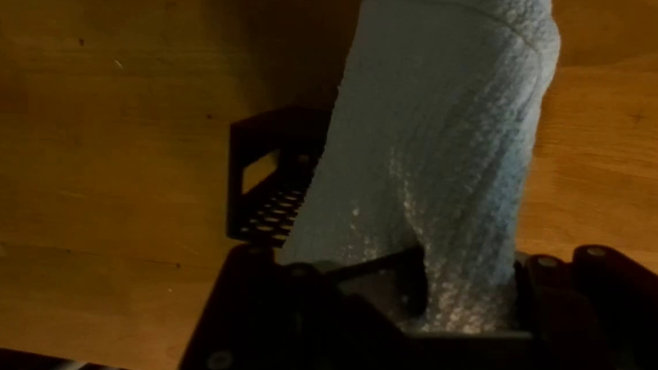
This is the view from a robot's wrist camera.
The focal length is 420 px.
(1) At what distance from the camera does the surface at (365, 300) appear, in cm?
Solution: It's 9.9 cm away.
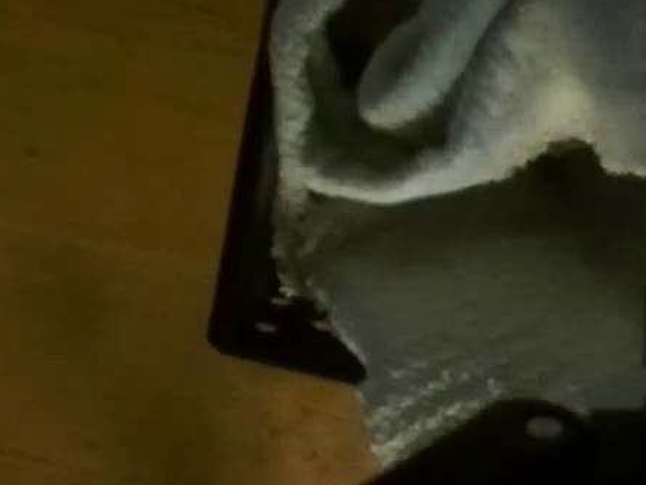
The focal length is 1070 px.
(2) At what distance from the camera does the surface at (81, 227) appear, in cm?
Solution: It's 35.3 cm away.
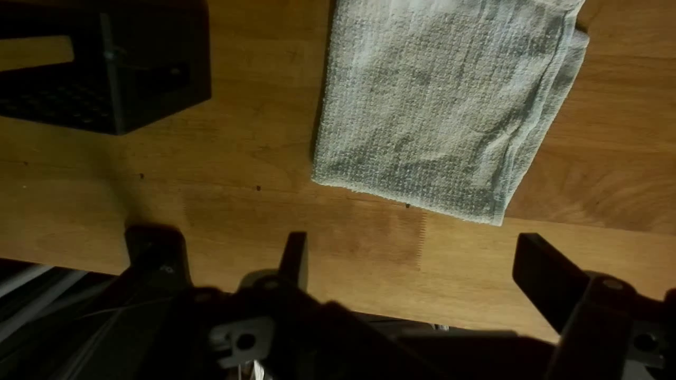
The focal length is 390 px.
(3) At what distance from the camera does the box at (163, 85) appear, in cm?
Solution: It's 32.0 cm away.
